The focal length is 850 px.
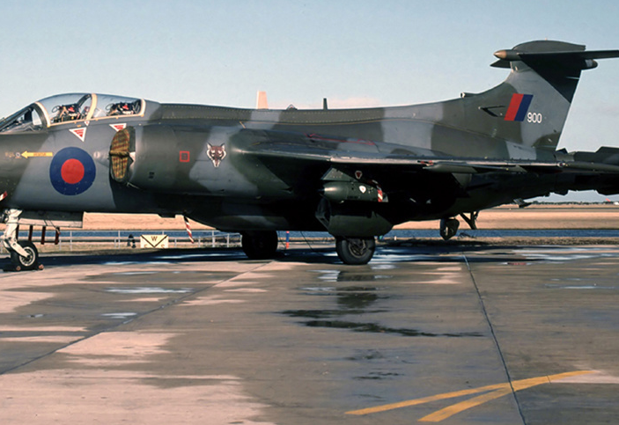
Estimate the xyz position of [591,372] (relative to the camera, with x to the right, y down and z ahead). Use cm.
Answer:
(266, 151, 819)

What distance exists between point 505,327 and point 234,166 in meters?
11.2

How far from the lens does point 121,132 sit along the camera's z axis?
19.9 metres

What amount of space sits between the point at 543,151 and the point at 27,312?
59.5 feet

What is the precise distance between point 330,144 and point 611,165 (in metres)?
7.73

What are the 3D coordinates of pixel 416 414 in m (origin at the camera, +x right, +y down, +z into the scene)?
(0.81, 1.55, 6.57)

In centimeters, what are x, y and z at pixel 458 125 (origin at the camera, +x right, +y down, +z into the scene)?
(440, -259, 2523)

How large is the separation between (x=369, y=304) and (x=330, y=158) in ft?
24.9

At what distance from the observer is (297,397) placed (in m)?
7.13

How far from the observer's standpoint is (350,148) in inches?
864

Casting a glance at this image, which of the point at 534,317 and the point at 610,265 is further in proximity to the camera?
the point at 610,265

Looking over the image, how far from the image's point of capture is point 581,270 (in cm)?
1913

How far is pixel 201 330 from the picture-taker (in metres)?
10.8

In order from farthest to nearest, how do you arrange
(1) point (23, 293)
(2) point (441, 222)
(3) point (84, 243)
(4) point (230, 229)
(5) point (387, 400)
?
1. (3) point (84, 243)
2. (2) point (441, 222)
3. (4) point (230, 229)
4. (1) point (23, 293)
5. (5) point (387, 400)

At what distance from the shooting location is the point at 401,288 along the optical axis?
15.9m

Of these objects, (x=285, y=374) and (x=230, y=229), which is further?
(x=230, y=229)

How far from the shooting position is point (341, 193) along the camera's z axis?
68.8 ft

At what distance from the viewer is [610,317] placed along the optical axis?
11.8 metres

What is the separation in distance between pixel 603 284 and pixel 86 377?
11.2 metres

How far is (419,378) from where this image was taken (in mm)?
7922

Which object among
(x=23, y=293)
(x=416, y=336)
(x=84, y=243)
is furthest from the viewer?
(x=84, y=243)

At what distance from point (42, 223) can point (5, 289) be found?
5290 mm

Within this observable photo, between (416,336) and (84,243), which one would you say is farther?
(84,243)
